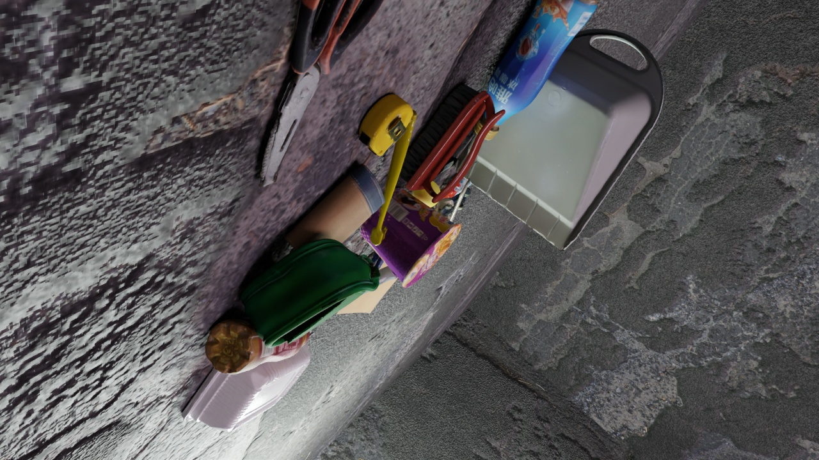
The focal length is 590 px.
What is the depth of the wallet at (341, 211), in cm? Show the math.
Edges: (370, 171), (294, 248)
True size parallel to the image plane ≈ 11.8 cm
Apparent size = √((370 - 294)² + (248 - 171)²) = 108 px
Distance = focal length × true size / apparent size = 590 × 11.8 / 108 = 64.5 cm
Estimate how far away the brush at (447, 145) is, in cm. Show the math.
Edges: (488, 94), (422, 199)
True size parallel to the image plane ≈ 15.1 cm
Apparent size = √((488 - 422)² + (199 - 94)²) = 124 px
Distance = focal length × true size / apparent size = 590 × 15.1 / 124 = 71.8 cm
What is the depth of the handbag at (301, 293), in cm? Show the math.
Edges: (256, 332), (370, 259)
True size parallel to the image plane ≈ 14.5 cm
Apparent size = √((370 - 256)² + (332 - 259)²) = 135 px
Distance = focal length × true size / apparent size = 590 × 14.5 / 135 = 63.4 cm
